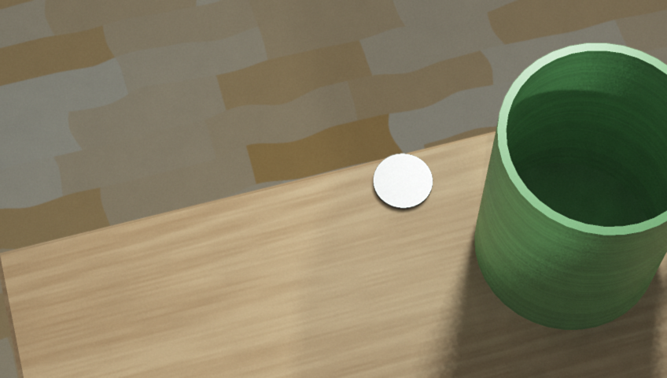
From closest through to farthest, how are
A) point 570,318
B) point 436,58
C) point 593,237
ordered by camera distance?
point 593,237 → point 570,318 → point 436,58

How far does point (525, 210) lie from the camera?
52.0 centimetres

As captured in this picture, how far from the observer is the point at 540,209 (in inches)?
20.12

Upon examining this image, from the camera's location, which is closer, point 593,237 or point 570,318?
point 593,237

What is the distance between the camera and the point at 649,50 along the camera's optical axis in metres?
1.658

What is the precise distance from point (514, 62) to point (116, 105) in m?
0.432

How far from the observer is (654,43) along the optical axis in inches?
65.42

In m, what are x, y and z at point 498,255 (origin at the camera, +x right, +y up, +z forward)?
(0.062, -0.025, 0.572)

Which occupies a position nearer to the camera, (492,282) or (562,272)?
(562,272)

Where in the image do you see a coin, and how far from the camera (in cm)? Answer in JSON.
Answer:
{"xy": [403, 181], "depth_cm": 62.0}

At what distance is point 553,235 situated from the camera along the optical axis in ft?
1.707

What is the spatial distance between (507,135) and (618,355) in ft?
0.333

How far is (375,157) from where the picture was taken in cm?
160.6

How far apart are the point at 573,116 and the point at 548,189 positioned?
0.044 meters

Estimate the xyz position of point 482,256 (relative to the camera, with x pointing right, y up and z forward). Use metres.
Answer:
(0.058, -0.026, 0.594)

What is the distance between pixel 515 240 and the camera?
0.546m

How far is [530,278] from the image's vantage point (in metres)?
0.561

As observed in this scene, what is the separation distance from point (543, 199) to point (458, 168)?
0.037 m
